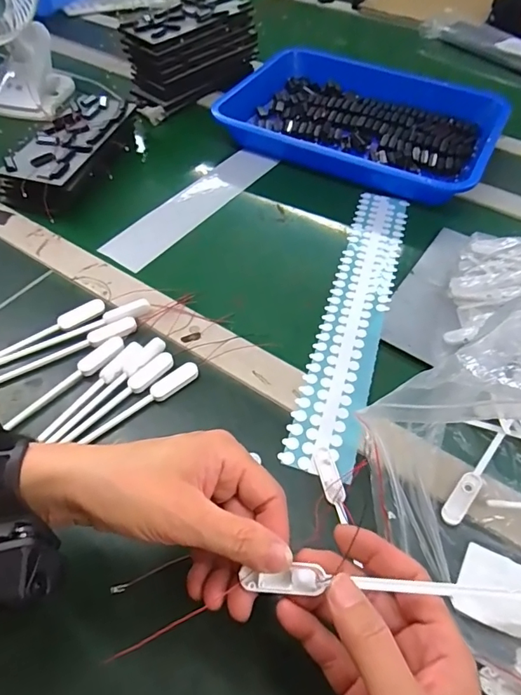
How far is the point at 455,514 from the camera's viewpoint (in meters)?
0.34

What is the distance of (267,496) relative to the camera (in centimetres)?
26.5

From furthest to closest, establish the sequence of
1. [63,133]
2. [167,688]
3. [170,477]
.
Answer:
1. [63,133]
2. [167,688]
3. [170,477]

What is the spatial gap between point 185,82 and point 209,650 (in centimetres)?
70.2

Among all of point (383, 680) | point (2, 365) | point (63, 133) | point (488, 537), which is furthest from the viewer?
point (63, 133)

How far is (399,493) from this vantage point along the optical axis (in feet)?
1.04

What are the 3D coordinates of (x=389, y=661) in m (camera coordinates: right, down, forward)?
(0.055, 0.134, 0.204)

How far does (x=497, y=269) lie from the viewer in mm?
453

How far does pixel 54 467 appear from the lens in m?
0.25

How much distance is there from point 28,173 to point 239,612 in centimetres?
48.6

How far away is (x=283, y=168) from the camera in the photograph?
62.4 centimetres

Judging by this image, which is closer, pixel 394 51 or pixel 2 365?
pixel 2 365

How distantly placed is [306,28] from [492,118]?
0.53m

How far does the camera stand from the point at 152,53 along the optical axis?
2.069ft

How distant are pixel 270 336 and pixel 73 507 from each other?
243 mm

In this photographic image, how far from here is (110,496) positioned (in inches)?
9.50

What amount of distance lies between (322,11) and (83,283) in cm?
87.0

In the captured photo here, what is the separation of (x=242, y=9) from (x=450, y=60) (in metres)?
0.43

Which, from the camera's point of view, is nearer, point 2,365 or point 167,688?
point 167,688

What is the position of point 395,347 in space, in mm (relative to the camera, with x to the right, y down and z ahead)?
(128, 0, 441)

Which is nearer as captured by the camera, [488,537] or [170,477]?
[170,477]

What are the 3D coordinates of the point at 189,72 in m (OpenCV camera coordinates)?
(-0.106, -0.409, 0.676)

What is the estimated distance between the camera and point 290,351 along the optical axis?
433 mm
